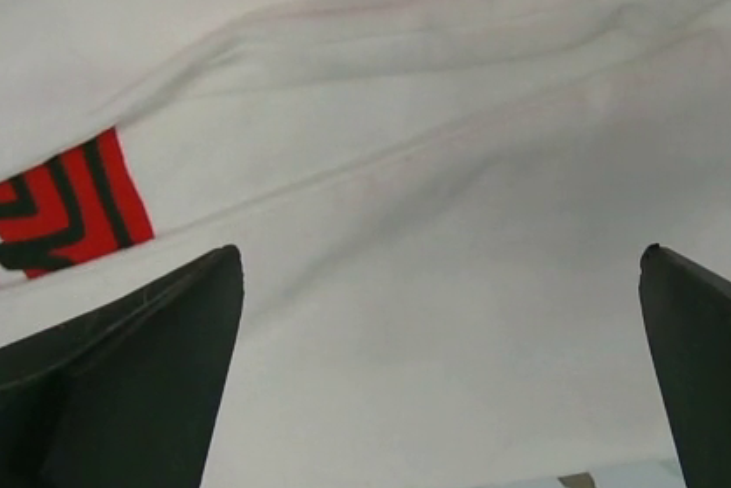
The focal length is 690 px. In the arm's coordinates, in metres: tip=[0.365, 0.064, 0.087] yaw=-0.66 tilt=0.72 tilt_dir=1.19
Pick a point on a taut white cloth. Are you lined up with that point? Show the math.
Taut white cloth: pixel (418, 23)
Where the gripper would land if lowered vertically: (497, 193)
Offset right in the image: about -0.025 m
Offset up in the image: about 0.053 m
Image right, in the arm's axes = (cos(yaw), sin(yaw)) = (cos(-0.66), sin(-0.66)) = (0.790, -0.613)
Image up, in the arm's axes = (-sin(yaw), cos(yaw)) = (0.613, 0.790)
Move = offset right * image right + offset up * image up = -0.025 * (0.790, -0.613) + 0.053 * (0.613, 0.790) = (0.013, 0.057) m
New position = tip + move = (0.365, 0.064) + (0.013, 0.057) = (0.378, 0.121) m
Distance to move = sqrt(0.013^2 + 0.057^2) = 0.058 m
Lined up (within 0.02 m)? 0.058 >= 0.02, so no
